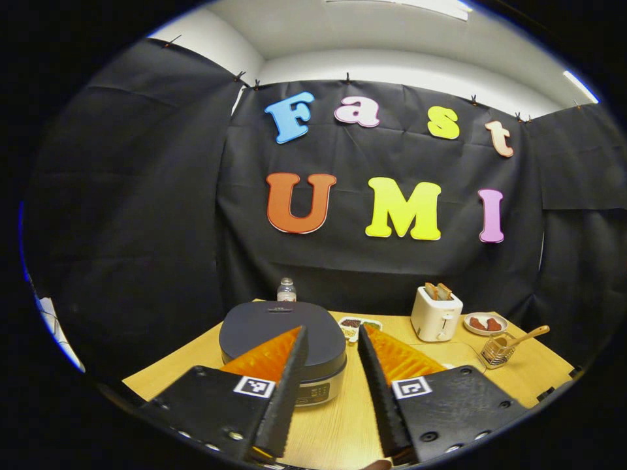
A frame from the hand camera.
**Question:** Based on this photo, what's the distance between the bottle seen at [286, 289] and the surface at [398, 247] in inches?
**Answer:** roughly 19.4 inches

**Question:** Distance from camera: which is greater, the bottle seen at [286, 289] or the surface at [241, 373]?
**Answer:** the bottle seen at [286, 289]

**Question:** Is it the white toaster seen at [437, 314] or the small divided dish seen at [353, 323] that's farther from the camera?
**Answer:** the small divided dish

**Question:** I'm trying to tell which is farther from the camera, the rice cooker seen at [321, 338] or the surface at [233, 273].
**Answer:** the surface at [233, 273]

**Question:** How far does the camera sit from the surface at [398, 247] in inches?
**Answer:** roughly 32.0 inches

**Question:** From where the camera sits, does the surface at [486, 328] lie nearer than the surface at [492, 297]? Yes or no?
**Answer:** yes

